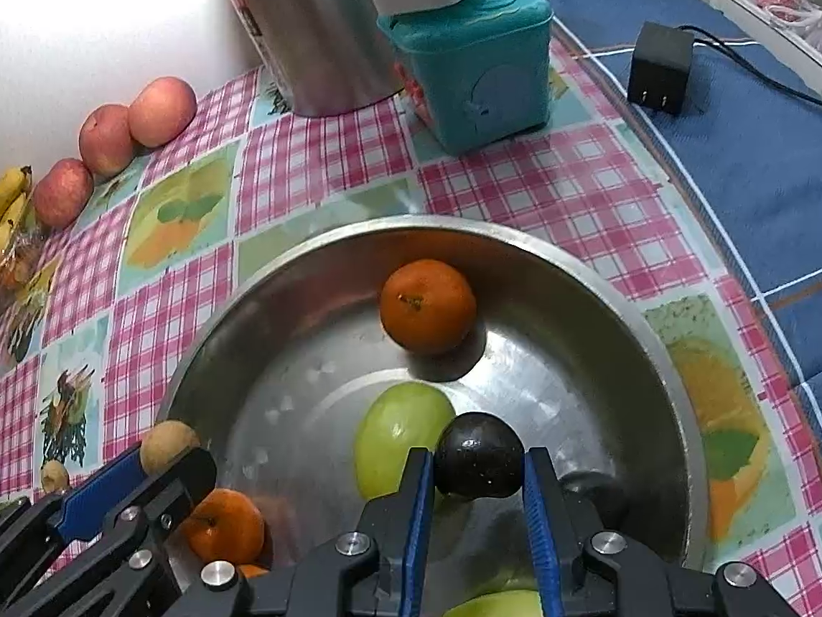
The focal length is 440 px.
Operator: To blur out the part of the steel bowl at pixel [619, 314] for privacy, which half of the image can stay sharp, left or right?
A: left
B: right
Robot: A
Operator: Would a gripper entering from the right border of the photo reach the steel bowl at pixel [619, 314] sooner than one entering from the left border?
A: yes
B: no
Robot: A
